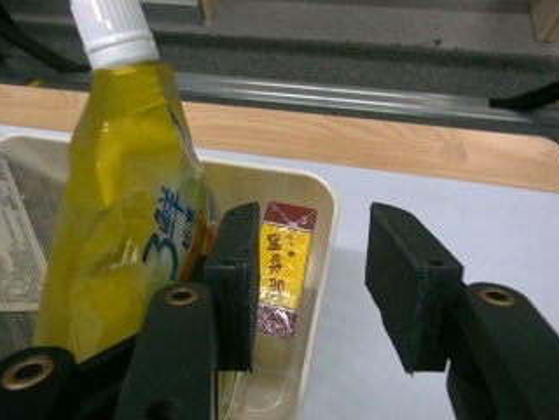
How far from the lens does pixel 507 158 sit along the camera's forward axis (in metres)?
0.344

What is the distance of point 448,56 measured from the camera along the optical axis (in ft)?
3.987

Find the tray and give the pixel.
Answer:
[324,217]

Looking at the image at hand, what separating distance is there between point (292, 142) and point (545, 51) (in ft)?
4.118

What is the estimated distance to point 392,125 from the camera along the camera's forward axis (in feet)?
1.218

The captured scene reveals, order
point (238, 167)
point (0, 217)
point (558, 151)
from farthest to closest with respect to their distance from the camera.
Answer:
point (558, 151) > point (238, 167) > point (0, 217)

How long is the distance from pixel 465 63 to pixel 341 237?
1158 mm

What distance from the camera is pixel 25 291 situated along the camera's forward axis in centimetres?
16.7

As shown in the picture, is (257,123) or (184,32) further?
(184,32)

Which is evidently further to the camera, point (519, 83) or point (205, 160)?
point (519, 83)

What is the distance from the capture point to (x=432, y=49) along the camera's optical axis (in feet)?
4.049

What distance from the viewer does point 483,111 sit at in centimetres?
110.2

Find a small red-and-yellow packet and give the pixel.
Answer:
[283,263]

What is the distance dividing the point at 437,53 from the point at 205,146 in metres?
1.129

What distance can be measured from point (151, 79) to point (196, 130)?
10.86 inches

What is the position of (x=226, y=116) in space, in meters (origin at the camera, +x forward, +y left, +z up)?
(0.391, 0.055, 0.096)

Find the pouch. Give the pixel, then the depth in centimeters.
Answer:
[126,191], 10.0 centimeters

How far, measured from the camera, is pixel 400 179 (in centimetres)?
31.8

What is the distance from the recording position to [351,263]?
287 millimetres

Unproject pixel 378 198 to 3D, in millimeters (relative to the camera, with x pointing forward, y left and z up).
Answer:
(312, -81, 9)
